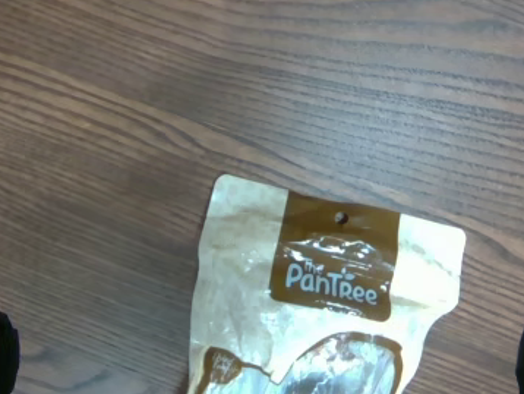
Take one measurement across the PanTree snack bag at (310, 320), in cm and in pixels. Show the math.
Real size ≈ 14.0 cm
Edges: (194, 304), (425, 337)
Apparent size = √((425 − 194)² + (337 − 304)²) = 233 px
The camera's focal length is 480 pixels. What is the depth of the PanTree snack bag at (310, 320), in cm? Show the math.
Distance = focal length × real size / apparent size = 480 × 14.0 / 233 = 28.8 cm
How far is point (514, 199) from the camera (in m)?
0.290
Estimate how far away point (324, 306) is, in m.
0.264
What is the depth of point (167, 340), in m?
0.292
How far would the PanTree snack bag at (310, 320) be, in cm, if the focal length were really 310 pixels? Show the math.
Distance = focal length × real size / apparent size = 310 × 14.0 / 233 = 18.6 cm
